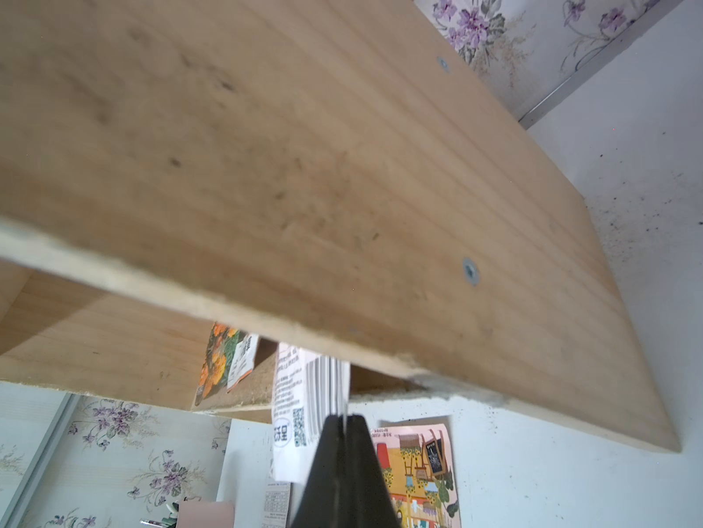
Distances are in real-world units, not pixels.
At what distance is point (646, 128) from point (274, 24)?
33.9 cm

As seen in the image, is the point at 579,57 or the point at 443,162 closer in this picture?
the point at 443,162

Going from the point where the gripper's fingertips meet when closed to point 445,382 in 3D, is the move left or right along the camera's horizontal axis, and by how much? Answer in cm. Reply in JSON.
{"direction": "right", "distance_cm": 3.0}

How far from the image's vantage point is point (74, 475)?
65.1 centimetres

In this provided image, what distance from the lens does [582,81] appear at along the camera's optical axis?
337mm

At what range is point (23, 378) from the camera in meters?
0.282

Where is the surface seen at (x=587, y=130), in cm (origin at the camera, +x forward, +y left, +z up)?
(31.2, -24.1, 12.7)

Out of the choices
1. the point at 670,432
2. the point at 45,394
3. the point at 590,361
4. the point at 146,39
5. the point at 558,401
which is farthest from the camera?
the point at 45,394

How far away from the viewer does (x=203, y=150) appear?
0.060 meters

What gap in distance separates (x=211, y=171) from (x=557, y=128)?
40.2 cm

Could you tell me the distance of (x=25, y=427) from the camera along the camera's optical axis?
635mm

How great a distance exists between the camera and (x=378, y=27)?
140 millimetres

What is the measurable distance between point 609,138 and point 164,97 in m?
0.376

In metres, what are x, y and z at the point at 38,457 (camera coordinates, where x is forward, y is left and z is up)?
(0.615, 0.681, -0.391)

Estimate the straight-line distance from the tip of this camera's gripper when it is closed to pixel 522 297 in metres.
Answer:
0.091

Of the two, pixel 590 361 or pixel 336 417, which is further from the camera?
pixel 590 361

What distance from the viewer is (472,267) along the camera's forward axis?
0.366 feet

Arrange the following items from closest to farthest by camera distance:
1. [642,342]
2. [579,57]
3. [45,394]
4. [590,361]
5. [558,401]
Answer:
[558,401] < [590,361] < [642,342] < [579,57] < [45,394]

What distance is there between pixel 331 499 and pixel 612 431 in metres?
0.146

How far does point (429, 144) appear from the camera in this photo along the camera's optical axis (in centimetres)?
12.7

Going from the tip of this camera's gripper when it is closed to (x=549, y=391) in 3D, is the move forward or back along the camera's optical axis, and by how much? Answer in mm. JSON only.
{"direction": "forward", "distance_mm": 20}

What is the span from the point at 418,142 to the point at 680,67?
0.316 meters

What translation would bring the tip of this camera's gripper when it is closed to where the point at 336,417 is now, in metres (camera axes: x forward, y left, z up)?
(-0.005, 0.001, 0.006)

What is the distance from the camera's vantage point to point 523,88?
15.12 inches

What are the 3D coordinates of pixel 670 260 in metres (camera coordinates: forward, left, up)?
(0.227, -0.234, 0.003)

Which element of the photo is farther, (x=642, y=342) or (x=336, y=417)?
(x=642, y=342)

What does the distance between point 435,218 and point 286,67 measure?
2.61 inches
